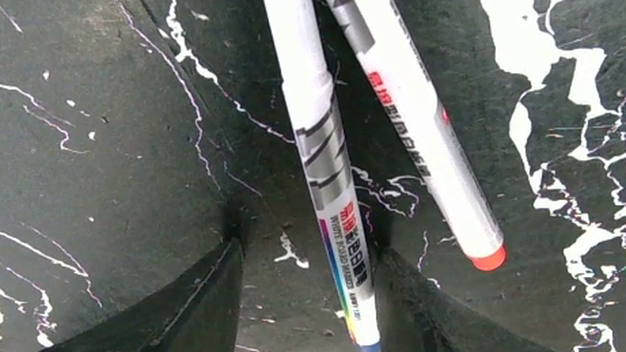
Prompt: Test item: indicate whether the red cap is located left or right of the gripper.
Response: right

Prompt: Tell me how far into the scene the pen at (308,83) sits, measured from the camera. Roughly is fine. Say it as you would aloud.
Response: ten centimetres

